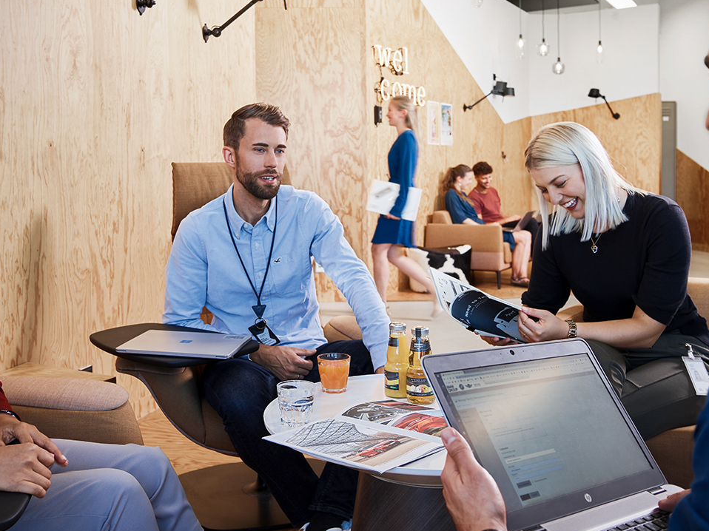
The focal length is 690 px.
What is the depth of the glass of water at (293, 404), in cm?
152.8
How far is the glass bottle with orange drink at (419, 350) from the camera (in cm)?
167.3
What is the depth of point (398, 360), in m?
1.73
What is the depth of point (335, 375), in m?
1.74
